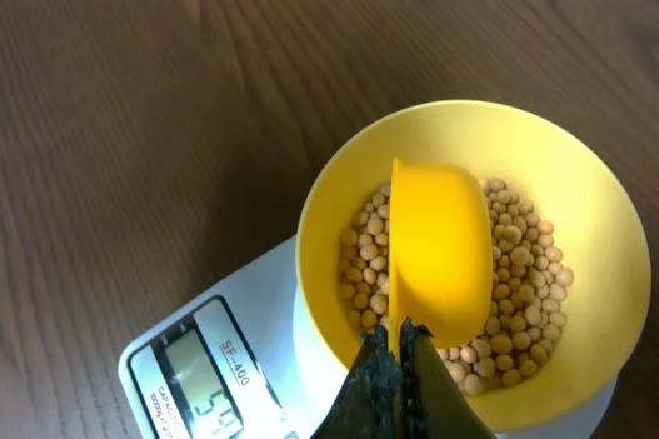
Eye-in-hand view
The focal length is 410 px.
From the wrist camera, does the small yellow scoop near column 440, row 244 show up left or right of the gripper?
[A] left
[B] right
B
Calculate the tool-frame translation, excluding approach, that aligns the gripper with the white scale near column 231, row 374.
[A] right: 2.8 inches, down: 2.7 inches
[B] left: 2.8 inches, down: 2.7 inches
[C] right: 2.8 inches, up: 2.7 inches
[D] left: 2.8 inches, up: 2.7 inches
B
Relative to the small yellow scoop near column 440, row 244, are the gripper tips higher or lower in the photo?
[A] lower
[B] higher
A
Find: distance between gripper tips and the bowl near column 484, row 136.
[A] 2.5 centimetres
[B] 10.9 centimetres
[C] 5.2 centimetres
B
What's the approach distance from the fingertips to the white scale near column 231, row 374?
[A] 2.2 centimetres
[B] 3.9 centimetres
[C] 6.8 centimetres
C
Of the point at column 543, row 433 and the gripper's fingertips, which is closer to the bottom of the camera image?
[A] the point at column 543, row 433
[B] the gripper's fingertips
A
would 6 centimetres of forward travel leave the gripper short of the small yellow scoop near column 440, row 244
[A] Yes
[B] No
B
